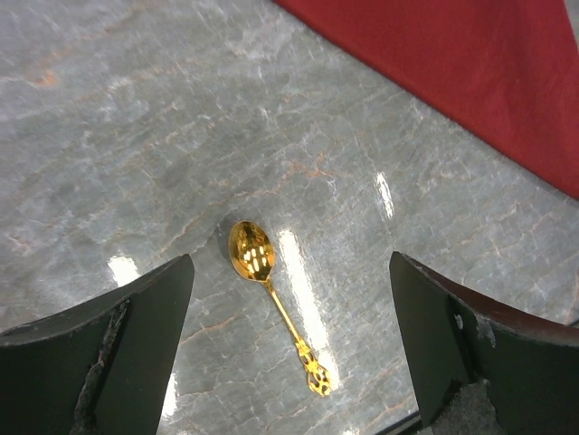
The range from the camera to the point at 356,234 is 392 millimetres.
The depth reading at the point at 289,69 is 372 millimetres.
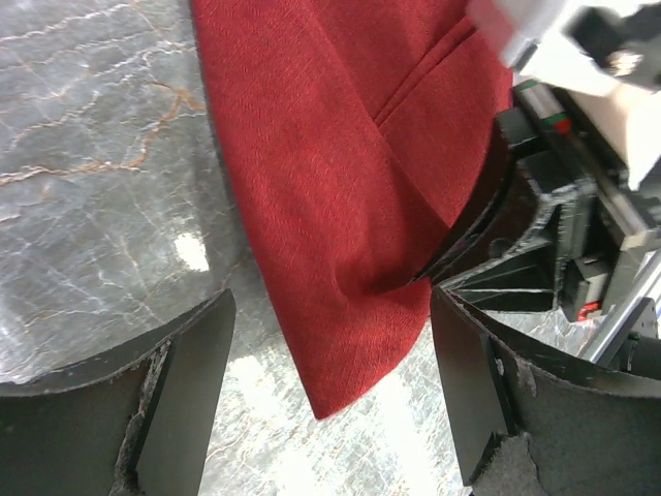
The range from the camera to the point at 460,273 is 195 millimetres.
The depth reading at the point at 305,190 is 190 millimetres.
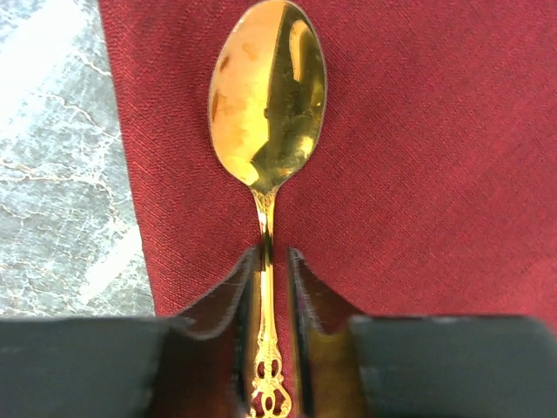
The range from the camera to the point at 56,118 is 120 millimetres.
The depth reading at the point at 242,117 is 120 millimetres.
